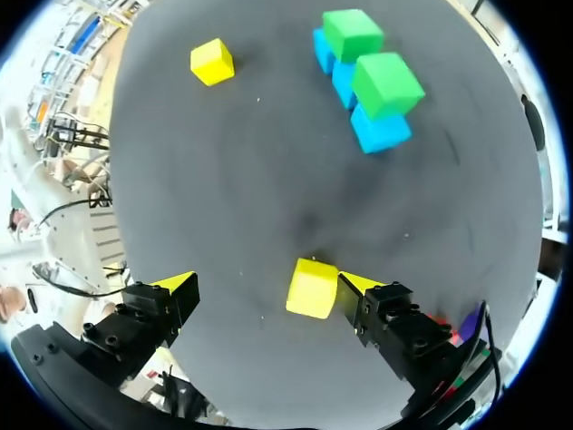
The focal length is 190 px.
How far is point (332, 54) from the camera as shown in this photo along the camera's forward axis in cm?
9.9

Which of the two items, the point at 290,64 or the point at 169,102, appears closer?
the point at 290,64

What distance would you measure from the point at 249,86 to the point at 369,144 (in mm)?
111

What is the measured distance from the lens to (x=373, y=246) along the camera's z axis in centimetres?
13.5

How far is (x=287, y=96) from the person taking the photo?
0.134 meters

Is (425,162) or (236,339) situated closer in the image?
(425,162)

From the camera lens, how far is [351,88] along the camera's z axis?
0.099m

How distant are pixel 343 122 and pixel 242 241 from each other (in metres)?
0.123

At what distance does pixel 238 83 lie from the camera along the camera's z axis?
139 mm

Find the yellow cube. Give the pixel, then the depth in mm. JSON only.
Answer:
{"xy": [313, 287], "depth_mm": 113}

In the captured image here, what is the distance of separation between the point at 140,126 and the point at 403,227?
29.0 cm

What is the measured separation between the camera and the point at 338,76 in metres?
0.108

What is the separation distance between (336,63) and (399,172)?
0.092m

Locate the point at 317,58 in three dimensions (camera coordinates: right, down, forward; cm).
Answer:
(3.1, -13.6, 12.5)

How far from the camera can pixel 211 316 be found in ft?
0.538

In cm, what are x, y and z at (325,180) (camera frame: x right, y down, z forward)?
(2.9, -2.5, 13.6)

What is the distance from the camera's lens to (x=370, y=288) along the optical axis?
0.078m

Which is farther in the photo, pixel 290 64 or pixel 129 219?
pixel 129 219
